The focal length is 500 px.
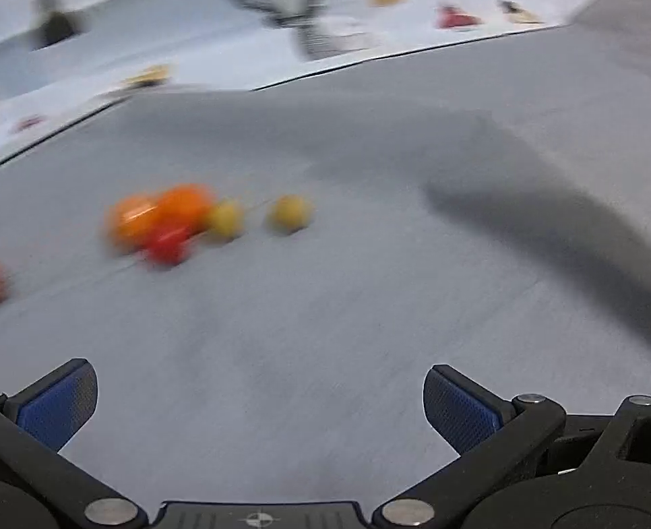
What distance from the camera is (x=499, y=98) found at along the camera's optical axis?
20.40 inches

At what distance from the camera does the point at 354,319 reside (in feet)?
0.980

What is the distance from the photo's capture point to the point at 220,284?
321 millimetres

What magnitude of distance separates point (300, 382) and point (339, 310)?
56 millimetres

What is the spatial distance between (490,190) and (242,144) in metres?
0.213

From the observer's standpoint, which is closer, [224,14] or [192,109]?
[192,109]

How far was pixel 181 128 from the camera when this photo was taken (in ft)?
1.443

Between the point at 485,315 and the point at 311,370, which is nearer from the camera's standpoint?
the point at 311,370

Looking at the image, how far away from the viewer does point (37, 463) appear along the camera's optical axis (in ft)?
0.204

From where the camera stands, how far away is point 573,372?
0.263 meters

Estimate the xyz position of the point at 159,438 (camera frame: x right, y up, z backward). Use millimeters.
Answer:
(-84, -91, -240)

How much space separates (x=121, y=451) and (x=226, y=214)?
183 mm

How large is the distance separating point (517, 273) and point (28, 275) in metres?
0.344

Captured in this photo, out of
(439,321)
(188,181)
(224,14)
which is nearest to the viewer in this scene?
(439,321)

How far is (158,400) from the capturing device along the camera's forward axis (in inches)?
10.12

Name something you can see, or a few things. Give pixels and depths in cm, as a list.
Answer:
- yellow-green fruit (226, 218): 35.2 cm
- red fruit (168, 246): 33.4 cm

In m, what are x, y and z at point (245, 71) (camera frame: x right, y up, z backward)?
(-0.090, 0.227, -0.557)

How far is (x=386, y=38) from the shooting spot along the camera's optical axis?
0.638 meters
